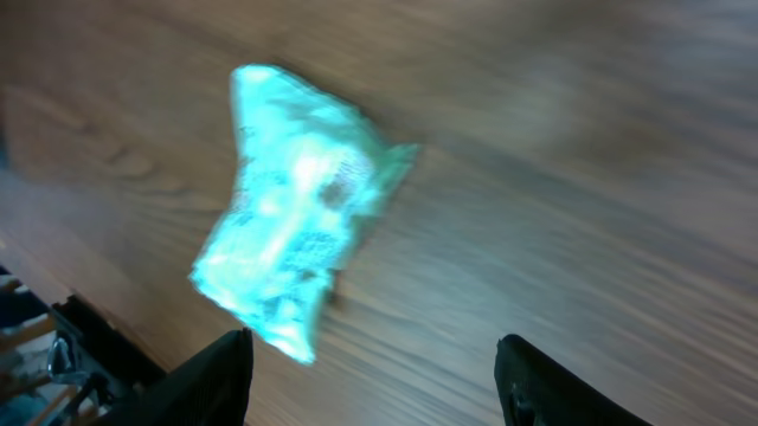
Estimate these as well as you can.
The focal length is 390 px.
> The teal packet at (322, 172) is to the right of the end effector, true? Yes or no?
No.
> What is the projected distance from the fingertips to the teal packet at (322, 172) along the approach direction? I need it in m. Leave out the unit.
0.076
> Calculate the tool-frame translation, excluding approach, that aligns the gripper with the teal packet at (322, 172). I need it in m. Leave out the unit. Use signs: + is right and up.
-0.022, 0.021
